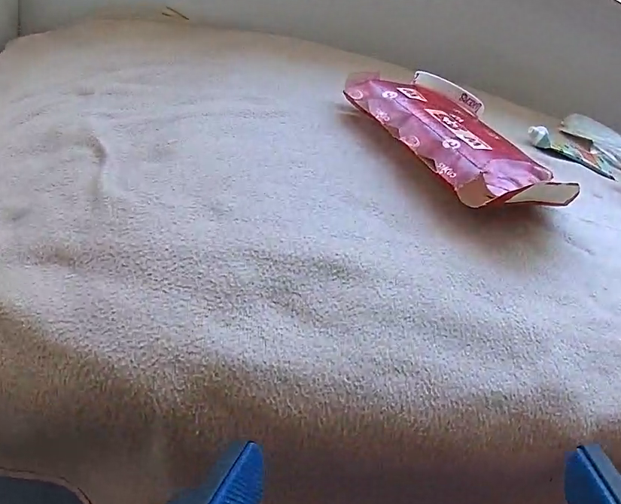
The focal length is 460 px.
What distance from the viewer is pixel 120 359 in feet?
0.529

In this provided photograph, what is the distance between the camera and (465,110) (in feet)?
1.067

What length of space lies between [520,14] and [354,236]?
412 millimetres

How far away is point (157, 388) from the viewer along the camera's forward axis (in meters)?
0.158

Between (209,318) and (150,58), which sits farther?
(150,58)

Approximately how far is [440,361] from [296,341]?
0.060 m

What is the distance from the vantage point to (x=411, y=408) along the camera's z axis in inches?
6.66

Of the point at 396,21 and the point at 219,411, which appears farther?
the point at 396,21

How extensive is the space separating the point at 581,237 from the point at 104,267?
0.962 feet

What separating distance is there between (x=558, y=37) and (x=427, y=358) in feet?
1.568

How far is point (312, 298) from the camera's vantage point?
197mm

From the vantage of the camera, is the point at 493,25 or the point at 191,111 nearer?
the point at 191,111

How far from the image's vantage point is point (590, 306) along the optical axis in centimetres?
22.8

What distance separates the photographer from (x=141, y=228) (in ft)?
0.701

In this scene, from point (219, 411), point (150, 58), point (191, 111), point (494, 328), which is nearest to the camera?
point (219, 411)

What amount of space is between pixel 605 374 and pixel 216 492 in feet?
0.667

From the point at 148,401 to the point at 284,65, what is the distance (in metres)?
0.351

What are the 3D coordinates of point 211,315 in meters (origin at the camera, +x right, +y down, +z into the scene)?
(-0.040, 0.024, 0.182)

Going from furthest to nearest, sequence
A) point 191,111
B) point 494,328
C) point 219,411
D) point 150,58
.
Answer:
point 150,58 > point 191,111 > point 494,328 > point 219,411

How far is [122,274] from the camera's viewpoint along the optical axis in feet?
0.627

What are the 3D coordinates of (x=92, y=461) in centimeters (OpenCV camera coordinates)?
(-9.3, 7.8, 15.9)

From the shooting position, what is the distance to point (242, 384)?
0.538ft

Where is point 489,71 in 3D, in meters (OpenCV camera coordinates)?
(0.200, -0.222, 0.497)
